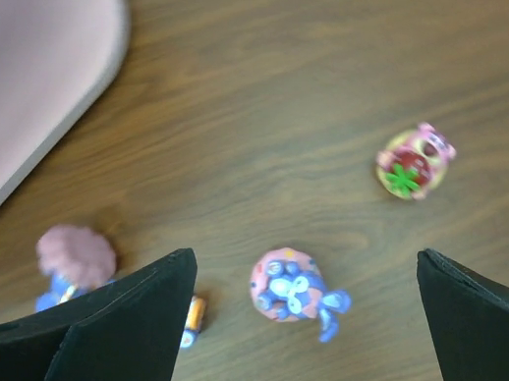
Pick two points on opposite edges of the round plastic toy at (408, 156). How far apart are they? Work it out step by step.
Physical size ≈ 5.3 cm
Edge pixels: (391, 139), (437, 185)
Size in the image = sqrt((437 - 391)^2 + (185 - 139)^2) = 65 px
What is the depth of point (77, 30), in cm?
32.5
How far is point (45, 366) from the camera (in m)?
0.066
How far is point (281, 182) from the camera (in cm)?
34.2
